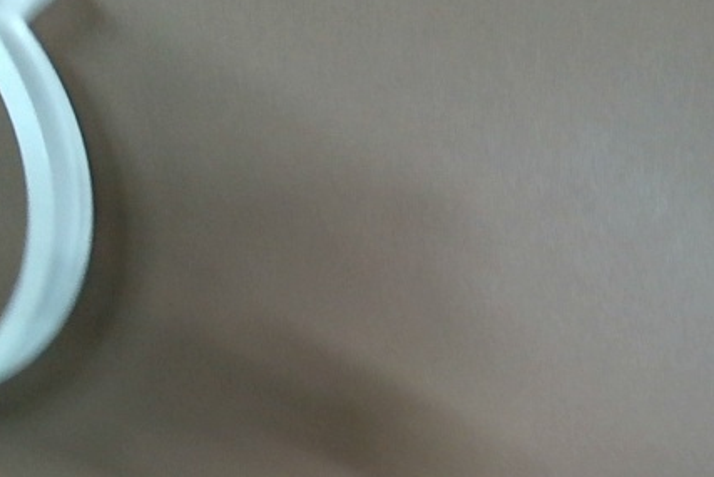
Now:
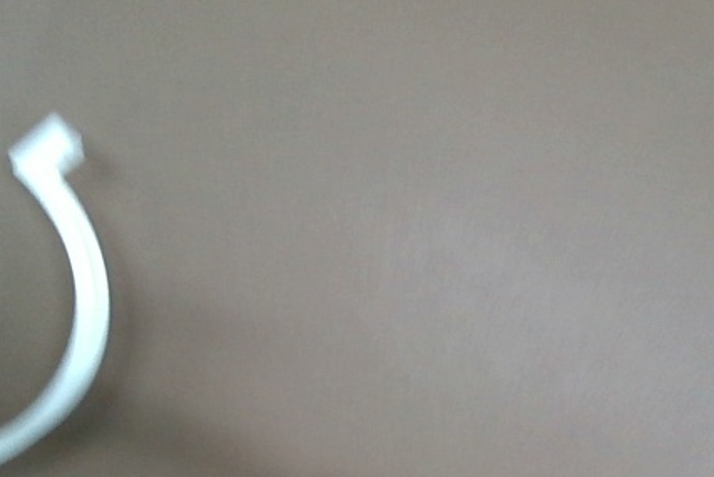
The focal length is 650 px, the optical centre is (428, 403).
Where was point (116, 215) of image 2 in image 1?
[103, 78]
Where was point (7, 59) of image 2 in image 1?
out of view
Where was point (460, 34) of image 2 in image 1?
out of view
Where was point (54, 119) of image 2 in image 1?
out of view
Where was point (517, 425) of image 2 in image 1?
[651, 450]
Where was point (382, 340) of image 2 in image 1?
[466, 302]
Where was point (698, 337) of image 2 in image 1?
out of view
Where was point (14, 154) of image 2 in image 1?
out of view
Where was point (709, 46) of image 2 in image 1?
out of view
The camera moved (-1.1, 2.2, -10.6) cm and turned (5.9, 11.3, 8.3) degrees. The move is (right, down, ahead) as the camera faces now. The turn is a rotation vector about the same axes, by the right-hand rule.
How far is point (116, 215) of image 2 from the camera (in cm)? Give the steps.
In image 1: (103, 78)
Lens distortion: small
Corrected for the turn = (103, 78) rotated by (-5.9, -11.3, -8.3) degrees = (-103, 184)
Disparity in x = -103 - 116 = -219 px
Pixels from centre = -103 - 428 = -531 px
Depth = (focal length * move right - pixels from centre * move ahead) / disparity = (650 * (-1.1) - (-531) * (-10.6)) / (-219) = (-715 - 5628.6) / (-219) = -6343.6 / (-219) = 29.0 cm
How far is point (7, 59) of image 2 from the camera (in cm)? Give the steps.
In image 1: out of view, so can't triangulate
Depth: about 27.0 cm
